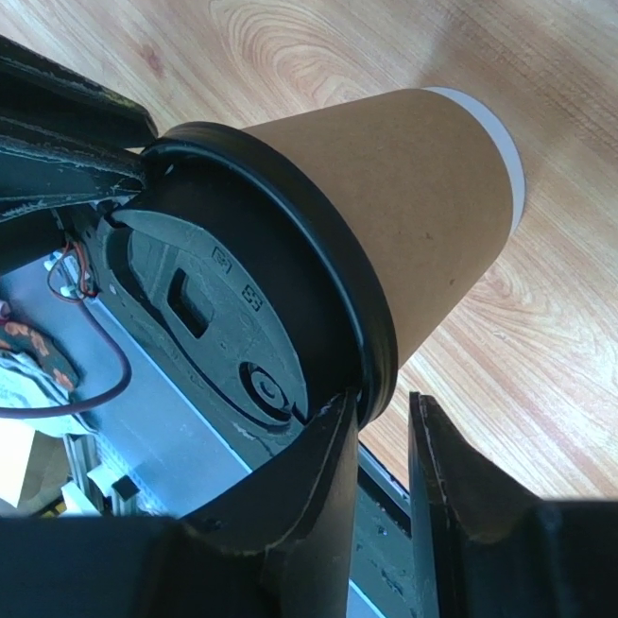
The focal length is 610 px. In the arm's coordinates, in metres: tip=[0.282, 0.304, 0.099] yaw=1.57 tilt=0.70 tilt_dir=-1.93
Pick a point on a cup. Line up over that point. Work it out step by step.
Cup: pixel (412, 180)
Where the gripper would land: (547, 257)
Gap right in the image ~ -0.016 m
Gap up in the image ~ 0.042 m
Image right, in the arm's axes = (cos(yaw), sin(yaw)) = (cos(1.57), sin(1.57)) = (0.001, 1.000)
Image up, in the arm's axes = (-sin(yaw), cos(yaw)) = (-1.000, 0.001)
Move = gap right * image right + gap up * image up = -0.016 * (0.001, 1.000) + 0.042 * (-1.000, 0.001) = (-0.042, -0.016) m
Target = tip + move = (0.282, 0.304) + (-0.042, -0.016) = (0.240, 0.288) m
Length of the move = sqrt((-0.042)**2 + (-0.016)**2) = 0.045 m
Already lined up (within 0.02 m)? 0.045 >= 0.02, so no
